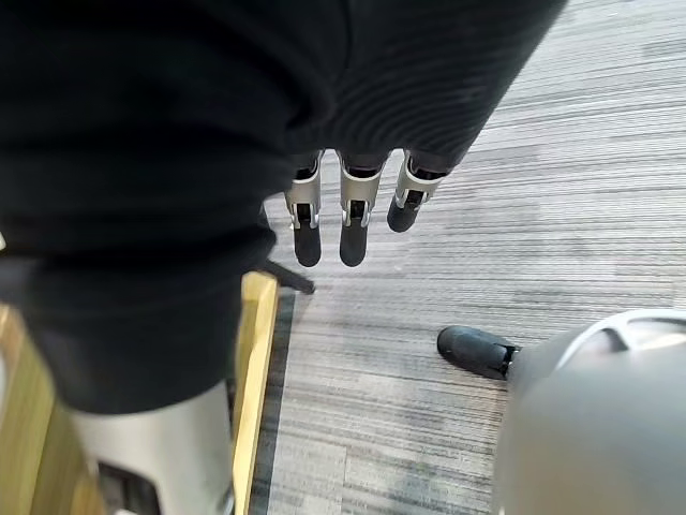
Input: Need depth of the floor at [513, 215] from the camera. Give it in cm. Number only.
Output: 52.7
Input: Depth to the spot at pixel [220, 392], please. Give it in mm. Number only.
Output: 63
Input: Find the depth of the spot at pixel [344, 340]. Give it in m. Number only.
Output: 0.586
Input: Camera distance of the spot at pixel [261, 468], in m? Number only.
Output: 0.589
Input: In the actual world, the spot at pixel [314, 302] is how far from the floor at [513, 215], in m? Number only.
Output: 0.378
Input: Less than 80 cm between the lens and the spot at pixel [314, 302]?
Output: yes
